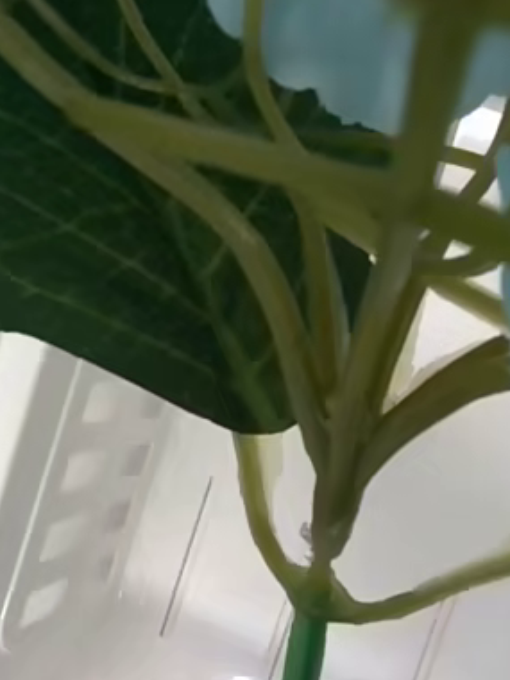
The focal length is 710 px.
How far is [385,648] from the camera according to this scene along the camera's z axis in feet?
0.93

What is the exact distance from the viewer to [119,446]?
10.79 inches

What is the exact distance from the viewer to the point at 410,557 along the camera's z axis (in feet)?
0.93

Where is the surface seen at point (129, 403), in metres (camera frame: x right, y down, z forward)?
(-0.048, 0.024, 0.271)

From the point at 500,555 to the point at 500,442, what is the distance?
0.05 meters

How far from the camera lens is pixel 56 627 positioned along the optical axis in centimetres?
27.2

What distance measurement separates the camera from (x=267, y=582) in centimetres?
29.7

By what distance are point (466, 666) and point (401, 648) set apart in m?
0.03

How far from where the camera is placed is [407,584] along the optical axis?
0.28 m

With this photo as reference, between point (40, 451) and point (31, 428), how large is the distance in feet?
0.04

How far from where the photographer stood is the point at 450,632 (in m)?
0.28

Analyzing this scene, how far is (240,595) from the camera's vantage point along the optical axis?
0.30m

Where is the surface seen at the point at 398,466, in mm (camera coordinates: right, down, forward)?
(59, 52, 286)

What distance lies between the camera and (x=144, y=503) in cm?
30.9

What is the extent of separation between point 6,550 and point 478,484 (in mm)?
178

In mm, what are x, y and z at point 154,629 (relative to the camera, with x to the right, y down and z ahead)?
(-44, 128, 308)

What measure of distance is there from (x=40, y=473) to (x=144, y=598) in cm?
11.0
